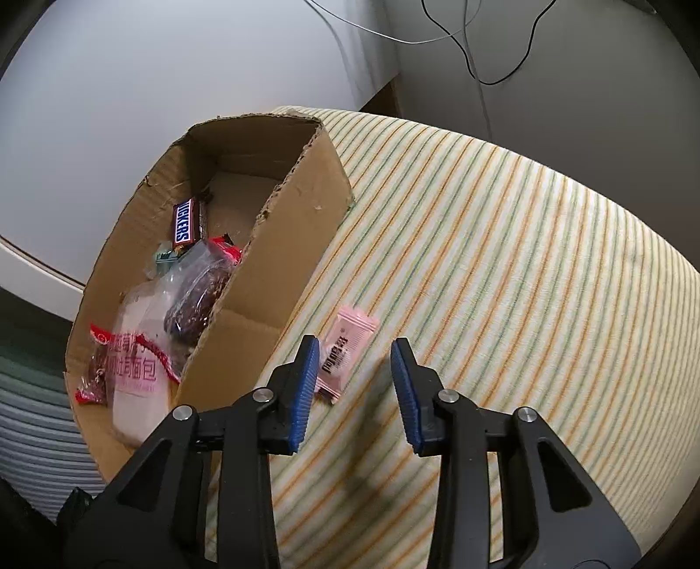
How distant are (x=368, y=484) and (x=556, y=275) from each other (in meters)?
0.144

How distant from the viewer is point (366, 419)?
0.118m

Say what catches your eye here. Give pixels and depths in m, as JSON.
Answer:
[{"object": "small pink snack packet", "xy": [347, 347], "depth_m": 0.132}, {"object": "striped cloth", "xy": [502, 262], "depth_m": 0.127}]

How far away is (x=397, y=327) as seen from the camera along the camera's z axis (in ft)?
0.432

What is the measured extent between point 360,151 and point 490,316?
14.4 cm

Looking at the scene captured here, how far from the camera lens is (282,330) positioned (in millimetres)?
146

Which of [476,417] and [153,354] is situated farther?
[153,354]

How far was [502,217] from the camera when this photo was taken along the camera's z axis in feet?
0.445

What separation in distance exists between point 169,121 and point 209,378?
0.249 meters

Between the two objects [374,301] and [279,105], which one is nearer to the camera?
[374,301]

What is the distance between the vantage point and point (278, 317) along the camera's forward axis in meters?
0.135

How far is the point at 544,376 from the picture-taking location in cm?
10.0

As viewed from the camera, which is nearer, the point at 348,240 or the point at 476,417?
the point at 476,417

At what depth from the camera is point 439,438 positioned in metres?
0.062

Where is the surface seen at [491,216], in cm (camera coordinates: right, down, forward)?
(8.0, -3.5, 13.7)

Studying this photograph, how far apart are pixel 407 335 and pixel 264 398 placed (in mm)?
78

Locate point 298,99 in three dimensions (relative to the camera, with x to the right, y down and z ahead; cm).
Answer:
(-7.2, -24.2, 30.5)

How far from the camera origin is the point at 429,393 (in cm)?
7.8
